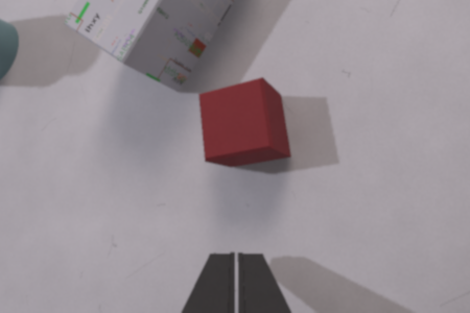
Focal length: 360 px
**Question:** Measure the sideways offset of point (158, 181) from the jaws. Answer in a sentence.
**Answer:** The left-right offset of point (158, 181) with respect to the end effector is 3.5 cm to the left.

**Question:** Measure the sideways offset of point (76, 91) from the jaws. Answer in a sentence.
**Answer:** The left-right offset of point (76, 91) with respect to the end effector is 8.7 cm to the left.

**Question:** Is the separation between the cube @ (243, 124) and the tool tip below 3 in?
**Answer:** yes

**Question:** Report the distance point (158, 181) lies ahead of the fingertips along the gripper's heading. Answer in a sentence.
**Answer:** The approach depth from the fingertips to point (158, 181) is about 4.1 cm.

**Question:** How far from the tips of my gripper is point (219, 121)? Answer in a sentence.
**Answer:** The gap between the jaw tips and point (219, 121) is about 4.8 cm.

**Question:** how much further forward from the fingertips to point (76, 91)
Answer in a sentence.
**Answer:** The remaining forward travel before the fingers are even with point (76, 91) is 7.9 cm.

